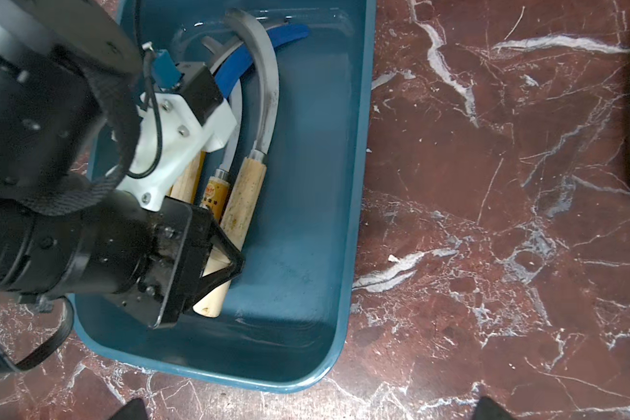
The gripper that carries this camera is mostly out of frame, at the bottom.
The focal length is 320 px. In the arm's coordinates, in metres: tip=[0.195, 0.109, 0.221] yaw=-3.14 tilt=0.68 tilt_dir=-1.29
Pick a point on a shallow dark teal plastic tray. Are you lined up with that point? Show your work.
Shallow dark teal plastic tray: at (272, 343)
Where the gripper would land if lowered straight down: (357, 334)
Gap right in the image ≈ -0.078 m
Gap up in the image ≈ -0.009 m
Image right, in the arm's axes = (cos(yaw), sin(yaw)) = (cos(-3.14), sin(-3.14)) = (-1.000, -0.002)
Image up, in the arm's axes = (-sin(yaw), cos(yaw)) = (0.002, -1.000)
Move = gap right × image right + gap up × image up = -0.078 × (-1.000, -0.002) + (-0.009) × (0.002, -1.000) = (0.078, 0.009) m
New position = tip + move = (0.195, 0.109) + (0.078, 0.009) = (0.273, 0.118) m
Length of the move = √(0.078² + 0.009²) = 0.079 m
Lined up (within 0.02 m)? 0.079 ≥ 0.02, so no
